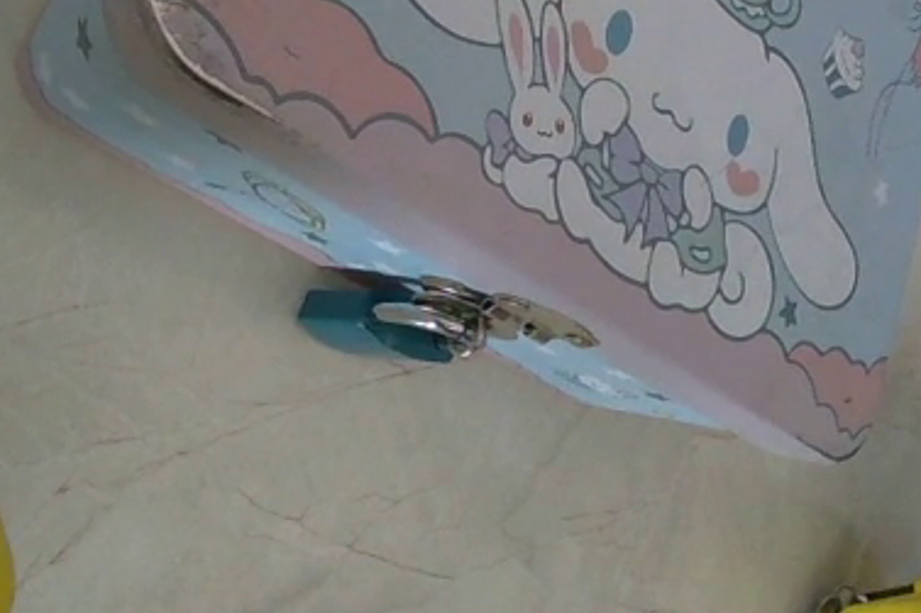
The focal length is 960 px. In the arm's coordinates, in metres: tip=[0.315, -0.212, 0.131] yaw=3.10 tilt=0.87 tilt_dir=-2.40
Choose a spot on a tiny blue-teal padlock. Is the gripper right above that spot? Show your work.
Tiny blue-teal padlock: at (367, 321)
Where the gripper would land: (100, 421)
Gap right in the image ≈ 0.043 m
Gap up in the image ≈ 0.018 m
Image right, in the arm's axes = (cos(yaw), sin(yaw)) = (cos(3.10), sin(3.10)) = (-0.999, 0.042)
Image up, in the arm's axes = (-sin(yaw), cos(yaw)) = (-0.042, -0.999)
Move = gap right × image right + gap up × image up = 0.043 × (-0.999, 0.042) + 0.018 × (-0.042, -0.999) = (-0.044, -0.016) m
Goal = tip + move = (0.315, -0.212) + (-0.044, -0.016) = (0.271, -0.228) m
Distance to move = √((-0.044)² + (-0.016)²) = 0.047 m
Lined up (within 0.02 m)? 0.047 ≥ 0.02, so no
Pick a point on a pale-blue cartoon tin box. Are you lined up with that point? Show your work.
Pale-blue cartoon tin box: at (567, 6)
Where the gripper would land: (100, 421)
Gap right in the image ≈ 0.045 m
Gap up in the image ≈ 0.069 m
Image right, in the arm's axes = (cos(yaw), sin(yaw)) = (cos(3.10), sin(3.10)) = (-0.999, 0.042)
Image up, in the arm's axes = (-sin(yaw), cos(yaw)) = (-0.042, -0.999)
Move = gap right × image right + gap up × image up = 0.045 × (-0.999, 0.042) + 0.069 × (-0.042, -0.999) = (-0.048, -0.067) m
Goal = tip + move = (0.315, -0.212) + (-0.048, -0.067) = (0.267, -0.279) m
Distance to move = √((-0.048)² + (-0.067)²) = 0.082 m
Lined up (within 0.02 m)? 0.082 ≥ 0.02, so no
